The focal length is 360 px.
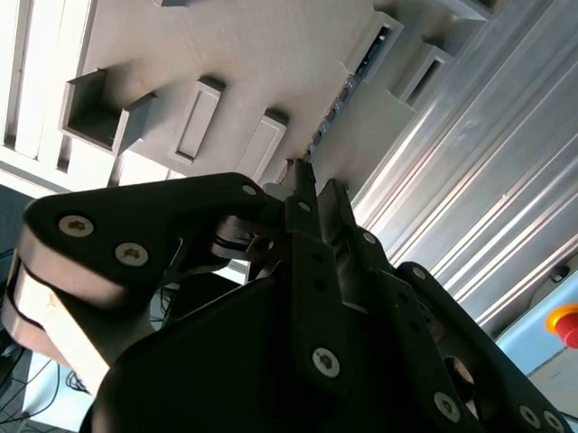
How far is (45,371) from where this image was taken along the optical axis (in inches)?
62.34

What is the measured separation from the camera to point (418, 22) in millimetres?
214

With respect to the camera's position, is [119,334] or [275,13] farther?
[275,13]

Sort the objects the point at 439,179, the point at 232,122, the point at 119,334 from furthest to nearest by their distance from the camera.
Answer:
1. the point at 439,179
2. the point at 232,122
3. the point at 119,334

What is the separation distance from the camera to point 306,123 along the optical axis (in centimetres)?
24.6

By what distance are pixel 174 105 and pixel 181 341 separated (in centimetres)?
21.2

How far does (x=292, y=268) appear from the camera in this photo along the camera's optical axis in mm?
86

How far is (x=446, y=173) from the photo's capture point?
26.9 centimetres

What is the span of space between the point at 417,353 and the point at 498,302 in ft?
1.027

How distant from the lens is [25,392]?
167.3 centimetres

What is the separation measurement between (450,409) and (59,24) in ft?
0.929

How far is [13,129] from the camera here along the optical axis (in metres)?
0.265

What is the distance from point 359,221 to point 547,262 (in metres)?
0.171

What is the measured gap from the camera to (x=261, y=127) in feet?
0.786

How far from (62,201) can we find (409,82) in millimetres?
196

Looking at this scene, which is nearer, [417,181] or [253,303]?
[253,303]

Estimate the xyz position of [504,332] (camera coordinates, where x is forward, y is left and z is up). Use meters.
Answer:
(0.319, -0.195, -0.107)

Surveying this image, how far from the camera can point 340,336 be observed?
0.241ft

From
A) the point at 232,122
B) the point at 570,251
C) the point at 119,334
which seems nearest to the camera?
the point at 119,334

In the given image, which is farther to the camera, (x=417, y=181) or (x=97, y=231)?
(x=417, y=181)

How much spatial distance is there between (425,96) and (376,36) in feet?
0.156

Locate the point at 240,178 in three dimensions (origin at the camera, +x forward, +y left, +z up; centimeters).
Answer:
(12.0, 1.6, 1.2)

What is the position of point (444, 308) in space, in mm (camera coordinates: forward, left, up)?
(110, -49, -30)
